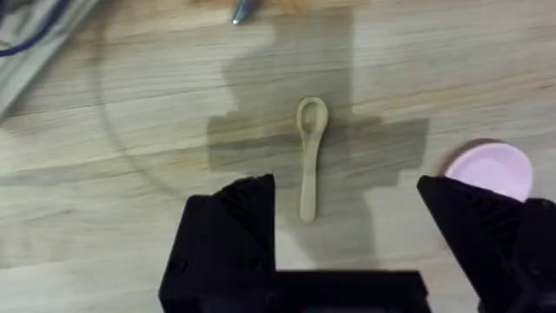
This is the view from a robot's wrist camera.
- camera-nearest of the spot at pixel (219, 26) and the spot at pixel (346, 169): The spot at pixel (219, 26)
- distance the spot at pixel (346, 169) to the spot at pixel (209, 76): 5.5in
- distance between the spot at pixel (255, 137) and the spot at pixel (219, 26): 3.6in
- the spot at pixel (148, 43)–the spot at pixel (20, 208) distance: 7.4in
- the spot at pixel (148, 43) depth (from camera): 9.5in
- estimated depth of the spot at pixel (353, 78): 10.0in
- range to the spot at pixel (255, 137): 10.5in
